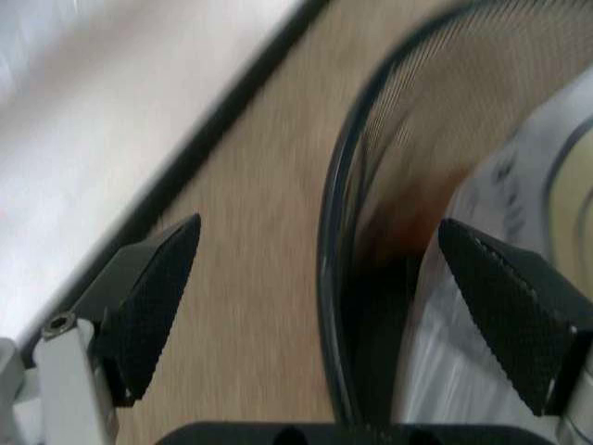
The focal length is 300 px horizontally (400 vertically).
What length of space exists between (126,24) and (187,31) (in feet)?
0.213

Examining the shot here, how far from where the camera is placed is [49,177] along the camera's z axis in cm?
26.4

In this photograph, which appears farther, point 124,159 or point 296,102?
point 296,102

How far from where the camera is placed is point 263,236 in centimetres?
38.5

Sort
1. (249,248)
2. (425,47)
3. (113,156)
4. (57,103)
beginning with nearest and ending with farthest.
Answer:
(425,47) → (57,103) → (113,156) → (249,248)

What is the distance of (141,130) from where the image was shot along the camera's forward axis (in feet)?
1.041

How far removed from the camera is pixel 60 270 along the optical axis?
1.037 ft

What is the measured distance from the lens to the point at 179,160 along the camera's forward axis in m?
0.380

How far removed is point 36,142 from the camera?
243 millimetres

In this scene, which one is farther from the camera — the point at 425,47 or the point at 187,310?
the point at 187,310

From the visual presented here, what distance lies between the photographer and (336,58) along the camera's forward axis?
0.457m

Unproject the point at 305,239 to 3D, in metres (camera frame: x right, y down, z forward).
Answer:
(0.014, 0.013, 0.385)

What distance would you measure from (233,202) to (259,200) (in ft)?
0.112

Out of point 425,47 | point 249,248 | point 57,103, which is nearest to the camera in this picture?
point 425,47

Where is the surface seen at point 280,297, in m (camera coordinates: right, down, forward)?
(-0.017, 0.064, 0.363)

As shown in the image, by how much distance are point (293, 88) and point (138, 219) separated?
25.1cm

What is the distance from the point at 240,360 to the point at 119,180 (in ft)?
0.653

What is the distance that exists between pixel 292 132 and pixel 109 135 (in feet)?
0.740

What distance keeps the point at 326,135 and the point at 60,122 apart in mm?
299

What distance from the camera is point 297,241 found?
38.4 centimetres

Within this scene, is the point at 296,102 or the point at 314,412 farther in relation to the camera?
the point at 296,102

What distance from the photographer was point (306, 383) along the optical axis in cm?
33.7

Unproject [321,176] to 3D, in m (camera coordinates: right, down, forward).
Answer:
(0.038, -0.050, 0.411)
